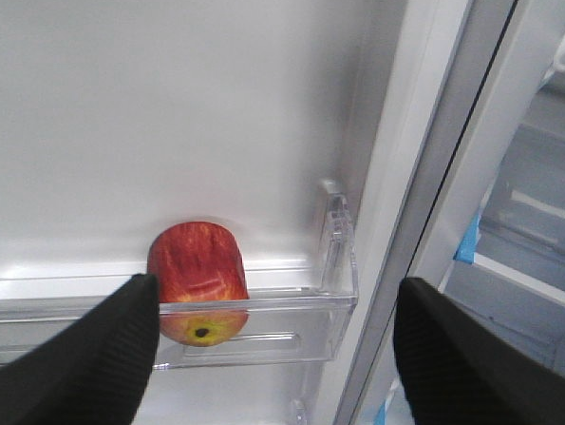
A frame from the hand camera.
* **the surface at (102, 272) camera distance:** 360 mm
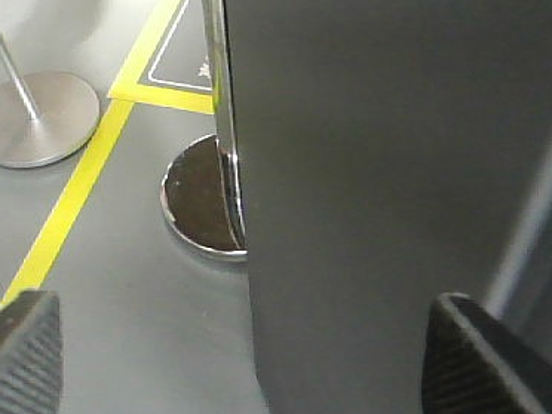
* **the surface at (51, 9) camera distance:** 1847 mm
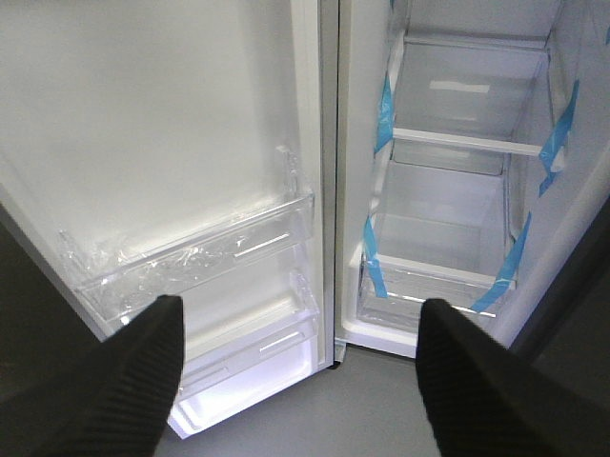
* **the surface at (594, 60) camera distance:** 684 mm
